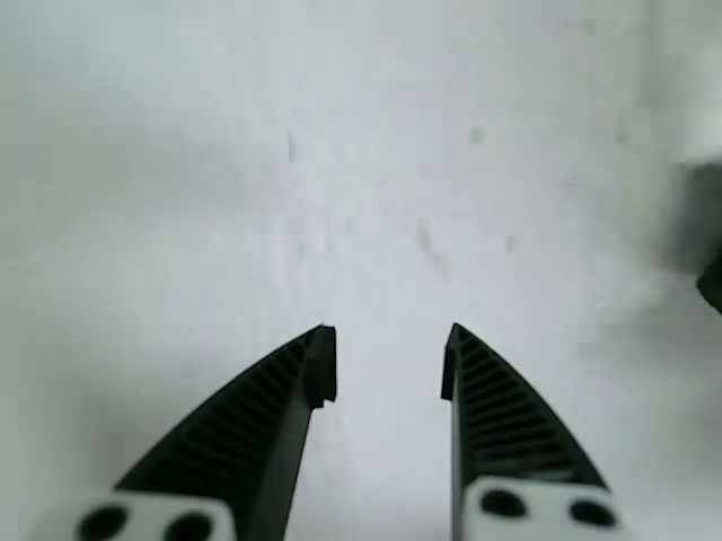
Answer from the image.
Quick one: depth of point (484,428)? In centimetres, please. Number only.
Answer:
9.4
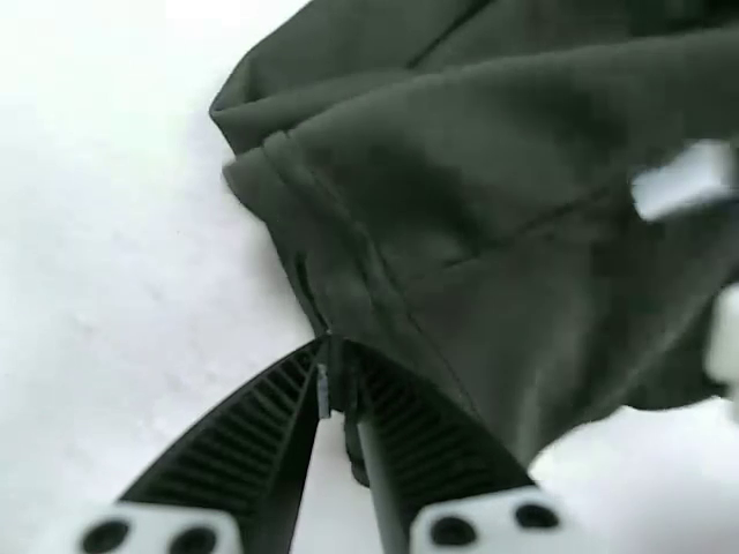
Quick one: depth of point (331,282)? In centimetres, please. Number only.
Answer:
17.6
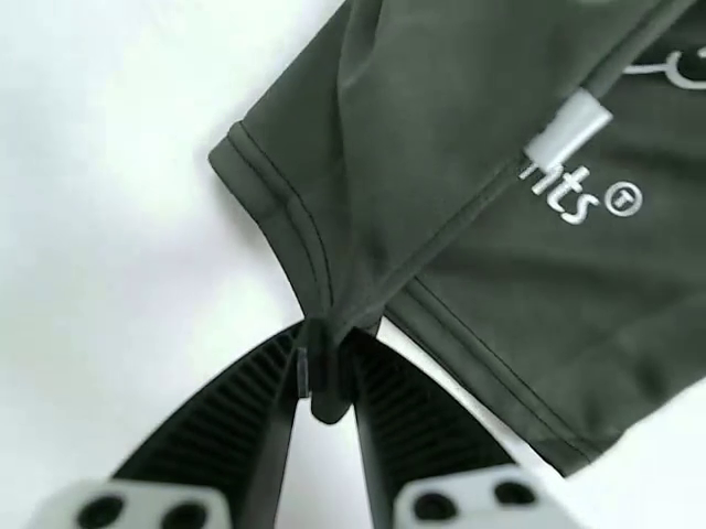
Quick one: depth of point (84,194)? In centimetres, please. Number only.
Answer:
22.6
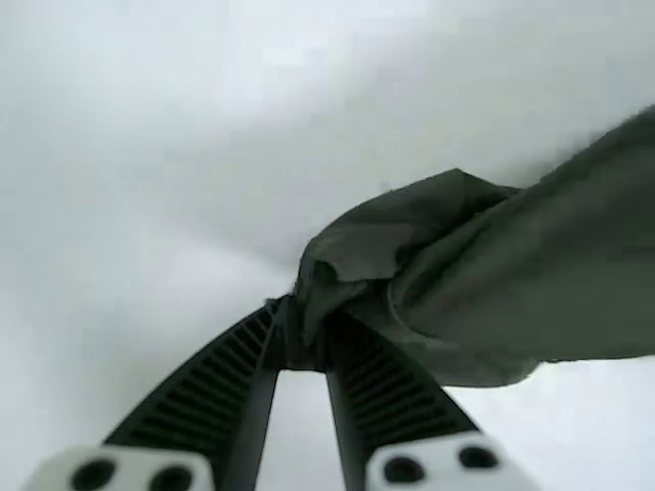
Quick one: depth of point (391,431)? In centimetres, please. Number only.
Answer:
8.5
